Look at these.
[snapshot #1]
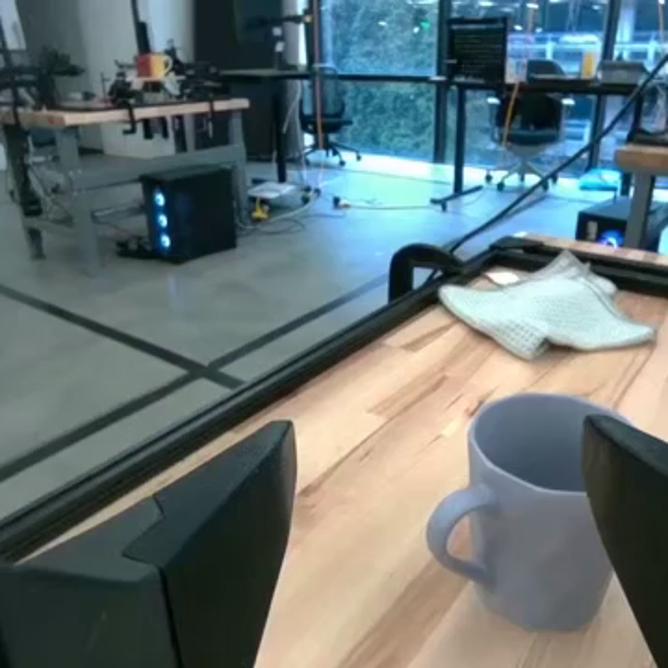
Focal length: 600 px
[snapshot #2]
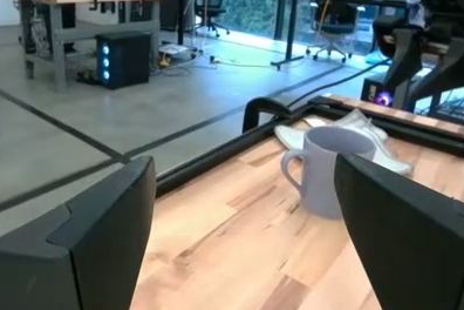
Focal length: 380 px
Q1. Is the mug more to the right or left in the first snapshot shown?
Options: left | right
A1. right

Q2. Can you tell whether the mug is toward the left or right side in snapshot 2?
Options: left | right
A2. right

